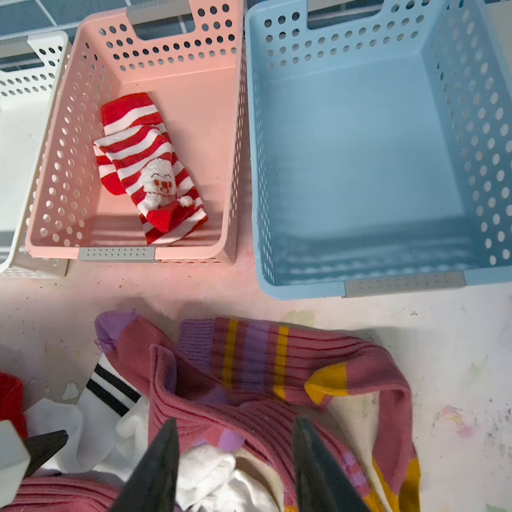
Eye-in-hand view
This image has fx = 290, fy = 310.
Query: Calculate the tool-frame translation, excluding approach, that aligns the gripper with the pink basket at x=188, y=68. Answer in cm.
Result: 5.9 cm left / 13.9 cm up
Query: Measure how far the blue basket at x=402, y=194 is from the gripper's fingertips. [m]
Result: ~0.309 m
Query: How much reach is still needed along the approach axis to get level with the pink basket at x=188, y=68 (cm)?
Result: ~41.9 cm
